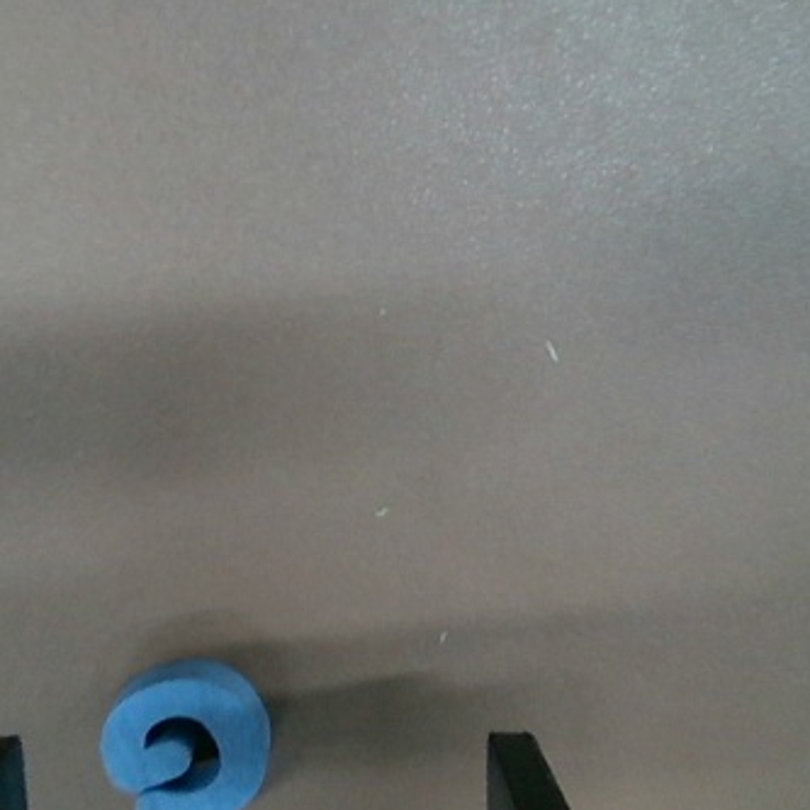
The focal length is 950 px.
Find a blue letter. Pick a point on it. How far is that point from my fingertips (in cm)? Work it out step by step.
Where the fingertips would meet: pixel (255, 765), depth: about 16.4 cm
Blue letter: pixel (188, 747), depth: about 18.0 cm
Forward = object depth - fingertip depth = 18.0 - 16.4 = 1.6 cm
Right of the fingertips: about -1.4 cm
Down from the fingertips: about 0.3 cm
Straight-line distance = sqrt(forward^2 + right^2 + down^2) = sqrt(1.6^2 + (-1.4)^2 + 0.3^2) = 2.1 cm
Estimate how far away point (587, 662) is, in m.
0.18
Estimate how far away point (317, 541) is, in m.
0.18
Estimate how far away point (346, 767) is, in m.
0.19
